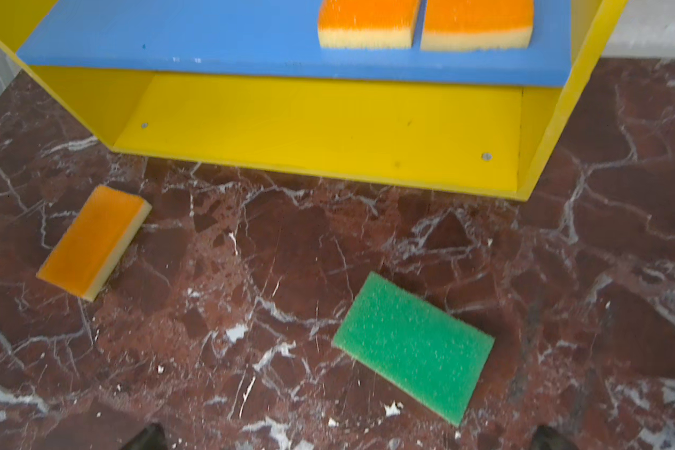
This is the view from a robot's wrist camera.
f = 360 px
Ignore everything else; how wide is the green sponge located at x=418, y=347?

6.6 centimeters.

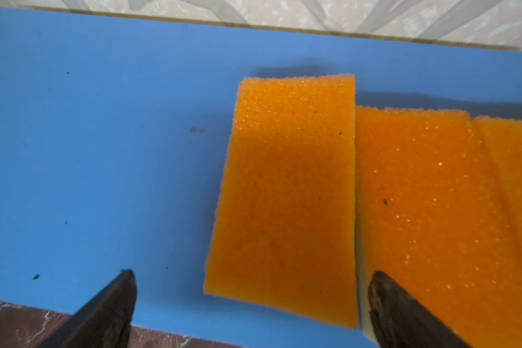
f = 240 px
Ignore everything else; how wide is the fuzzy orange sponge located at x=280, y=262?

6.9 centimeters.

